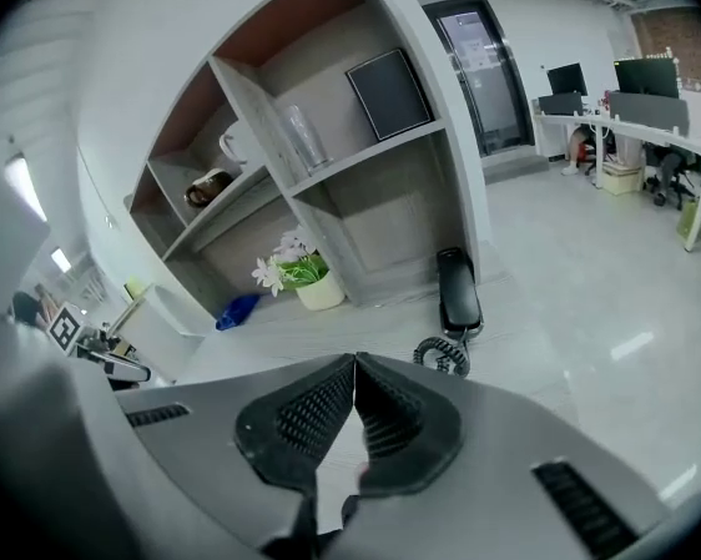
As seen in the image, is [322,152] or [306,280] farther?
[306,280]

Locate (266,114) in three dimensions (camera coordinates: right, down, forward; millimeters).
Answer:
(-153, -290, 246)

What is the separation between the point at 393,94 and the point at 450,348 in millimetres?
345

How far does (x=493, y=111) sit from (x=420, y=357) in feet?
10.589

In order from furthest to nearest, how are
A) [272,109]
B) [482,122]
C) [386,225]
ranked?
1. [482,122]
2. [386,225]
3. [272,109]

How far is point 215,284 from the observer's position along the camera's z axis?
27.50 inches

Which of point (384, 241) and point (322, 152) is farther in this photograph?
point (384, 241)

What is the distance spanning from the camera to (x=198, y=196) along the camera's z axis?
1.095 ft

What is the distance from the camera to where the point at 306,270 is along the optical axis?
0.418 meters

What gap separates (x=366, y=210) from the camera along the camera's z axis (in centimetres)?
41.0

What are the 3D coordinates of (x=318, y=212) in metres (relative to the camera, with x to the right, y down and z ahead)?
(-0.062, -0.130, 0.346)

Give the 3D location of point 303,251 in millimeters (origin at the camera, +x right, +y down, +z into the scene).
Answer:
(-105, -64, 411)

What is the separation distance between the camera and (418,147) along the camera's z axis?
299 millimetres

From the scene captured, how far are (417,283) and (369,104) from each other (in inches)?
13.26

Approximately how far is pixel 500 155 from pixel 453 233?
2.906 meters

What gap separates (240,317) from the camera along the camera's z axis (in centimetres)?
62.1

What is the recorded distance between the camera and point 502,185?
5.908 ft

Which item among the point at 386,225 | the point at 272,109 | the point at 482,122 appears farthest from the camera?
the point at 482,122

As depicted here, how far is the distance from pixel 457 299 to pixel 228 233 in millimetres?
646

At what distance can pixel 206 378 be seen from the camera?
0.458 metres

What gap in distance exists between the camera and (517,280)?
271 mm

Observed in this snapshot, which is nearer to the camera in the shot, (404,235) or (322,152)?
(322,152)

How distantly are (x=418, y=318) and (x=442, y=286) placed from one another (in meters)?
0.076
